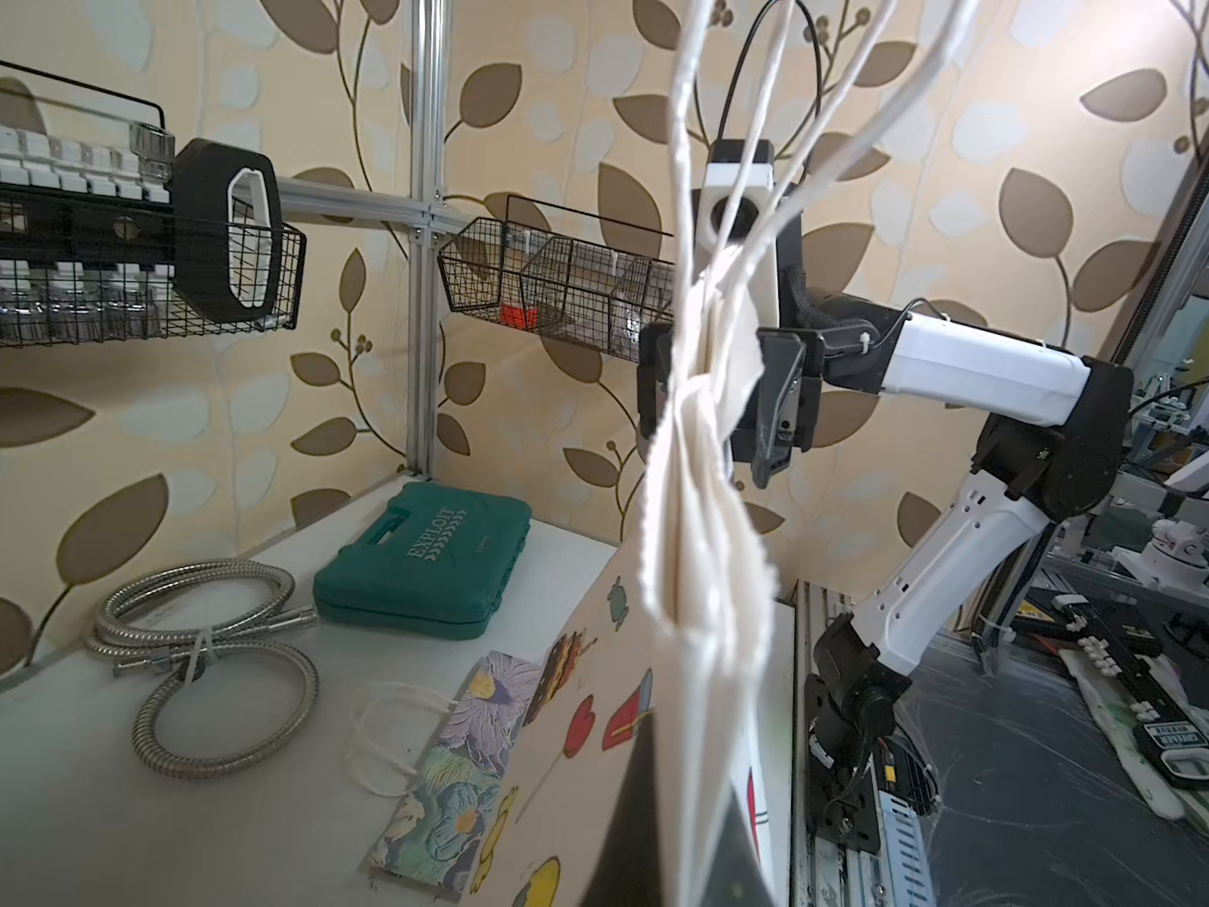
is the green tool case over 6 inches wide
Yes.
